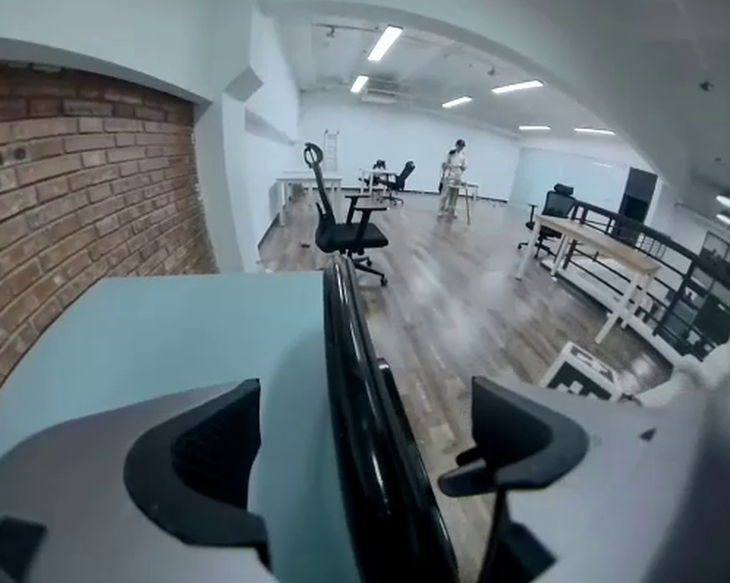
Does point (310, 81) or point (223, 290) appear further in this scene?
point (310, 81)

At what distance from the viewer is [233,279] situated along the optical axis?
584mm

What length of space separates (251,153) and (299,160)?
455.4 cm

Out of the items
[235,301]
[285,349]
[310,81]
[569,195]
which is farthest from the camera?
[310,81]

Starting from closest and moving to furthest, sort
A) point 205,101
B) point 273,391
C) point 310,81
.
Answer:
point 273,391
point 205,101
point 310,81

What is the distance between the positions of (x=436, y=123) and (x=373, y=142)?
2.058 metres

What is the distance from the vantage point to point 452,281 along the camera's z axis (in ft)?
7.271

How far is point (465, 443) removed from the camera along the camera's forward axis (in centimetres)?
91.3

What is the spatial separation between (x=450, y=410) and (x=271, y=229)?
3337 mm

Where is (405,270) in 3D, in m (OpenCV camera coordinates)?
(0.434, -0.227, 2.351)

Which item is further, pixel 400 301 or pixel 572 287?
pixel 572 287

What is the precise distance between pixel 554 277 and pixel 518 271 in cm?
74.0

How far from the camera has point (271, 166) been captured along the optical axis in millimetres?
3145

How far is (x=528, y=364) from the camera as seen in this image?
1.310 m

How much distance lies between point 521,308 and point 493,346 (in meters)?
0.726

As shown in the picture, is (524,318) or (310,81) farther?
(310,81)

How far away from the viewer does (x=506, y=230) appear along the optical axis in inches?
167.72

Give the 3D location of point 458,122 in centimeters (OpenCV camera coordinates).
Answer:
(286.9, -518.7, 541.6)

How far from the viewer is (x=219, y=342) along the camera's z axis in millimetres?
385

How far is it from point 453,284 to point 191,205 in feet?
7.457

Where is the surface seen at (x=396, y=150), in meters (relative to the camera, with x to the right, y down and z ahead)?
(0.970, -4.382, 6.054)

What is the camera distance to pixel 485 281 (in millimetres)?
2246

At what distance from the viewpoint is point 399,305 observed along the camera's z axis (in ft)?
5.995
